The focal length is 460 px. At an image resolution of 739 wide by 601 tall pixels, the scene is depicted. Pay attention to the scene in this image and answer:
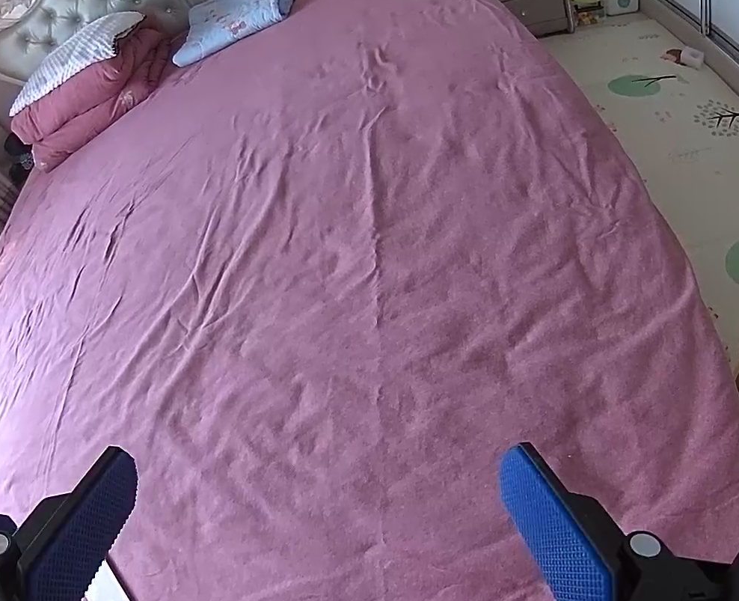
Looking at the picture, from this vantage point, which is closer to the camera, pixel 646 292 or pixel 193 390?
pixel 646 292

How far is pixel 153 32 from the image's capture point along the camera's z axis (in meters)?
1.478

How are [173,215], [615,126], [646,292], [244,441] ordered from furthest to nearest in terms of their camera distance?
[615,126]
[173,215]
[244,441]
[646,292]

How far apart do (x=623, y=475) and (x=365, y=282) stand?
1.245ft

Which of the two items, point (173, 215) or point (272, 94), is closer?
point (173, 215)

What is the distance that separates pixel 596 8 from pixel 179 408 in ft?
6.833

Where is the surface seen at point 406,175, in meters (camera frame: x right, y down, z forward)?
(0.056, -0.183, 0.657)

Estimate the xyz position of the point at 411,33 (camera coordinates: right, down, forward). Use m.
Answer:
(0.106, -0.592, 0.897)

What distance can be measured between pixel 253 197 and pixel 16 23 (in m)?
1.886

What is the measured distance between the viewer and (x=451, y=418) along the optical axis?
0.451 m

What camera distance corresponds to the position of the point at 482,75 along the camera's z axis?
726mm

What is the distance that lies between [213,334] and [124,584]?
1.280ft

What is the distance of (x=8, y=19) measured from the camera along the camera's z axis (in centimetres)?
133.1

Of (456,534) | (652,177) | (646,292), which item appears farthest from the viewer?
(652,177)

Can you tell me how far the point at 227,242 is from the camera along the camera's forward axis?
2.426 feet

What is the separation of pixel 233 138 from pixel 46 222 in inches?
33.94

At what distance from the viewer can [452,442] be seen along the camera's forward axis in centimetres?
43.7

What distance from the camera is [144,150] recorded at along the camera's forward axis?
3.696 ft

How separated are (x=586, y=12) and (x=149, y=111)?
1.766m

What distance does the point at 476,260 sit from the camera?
541 millimetres

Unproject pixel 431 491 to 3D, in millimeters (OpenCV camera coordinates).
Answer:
(64, 184, 417)

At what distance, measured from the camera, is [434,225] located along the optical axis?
59.1 centimetres

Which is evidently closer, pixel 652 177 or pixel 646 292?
pixel 646 292
